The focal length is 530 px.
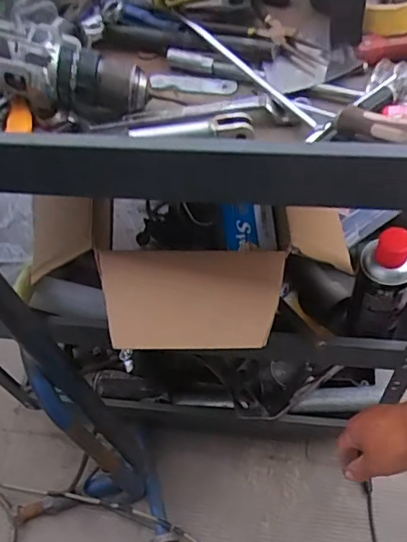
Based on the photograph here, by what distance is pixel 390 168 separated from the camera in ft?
1.342

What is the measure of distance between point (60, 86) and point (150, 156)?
0.131m

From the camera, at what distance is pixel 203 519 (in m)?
0.927

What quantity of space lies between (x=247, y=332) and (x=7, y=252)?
0.378 m

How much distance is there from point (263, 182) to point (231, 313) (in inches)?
6.95

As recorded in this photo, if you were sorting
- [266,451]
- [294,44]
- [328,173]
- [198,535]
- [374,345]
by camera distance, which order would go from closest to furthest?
1. [328,173]
2. [294,44]
3. [374,345]
4. [198,535]
5. [266,451]

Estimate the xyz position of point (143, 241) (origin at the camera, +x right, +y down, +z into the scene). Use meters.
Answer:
(-0.078, -0.036, 0.725)

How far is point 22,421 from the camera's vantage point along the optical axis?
1.100 metres

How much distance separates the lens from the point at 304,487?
955 millimetres

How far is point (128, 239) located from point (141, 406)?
36.6cm

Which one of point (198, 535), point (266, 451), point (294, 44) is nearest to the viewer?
point (294, 44)

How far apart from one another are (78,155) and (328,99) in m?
0.238

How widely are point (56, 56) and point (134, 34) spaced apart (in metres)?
0.128

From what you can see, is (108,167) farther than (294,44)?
No

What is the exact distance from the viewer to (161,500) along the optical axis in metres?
0.936

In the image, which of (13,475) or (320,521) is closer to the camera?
(320,521)

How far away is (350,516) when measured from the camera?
0.914 m

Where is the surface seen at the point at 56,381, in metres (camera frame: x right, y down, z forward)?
(-0.183, 0.139, 0.663)

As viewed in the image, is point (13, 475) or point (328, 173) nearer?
point (328, 173)

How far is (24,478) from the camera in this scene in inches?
40.27

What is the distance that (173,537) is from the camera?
0.876m

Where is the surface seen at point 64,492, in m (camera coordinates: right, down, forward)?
(-0.262, 0.416, 0.968)

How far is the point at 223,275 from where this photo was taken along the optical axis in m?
0.584
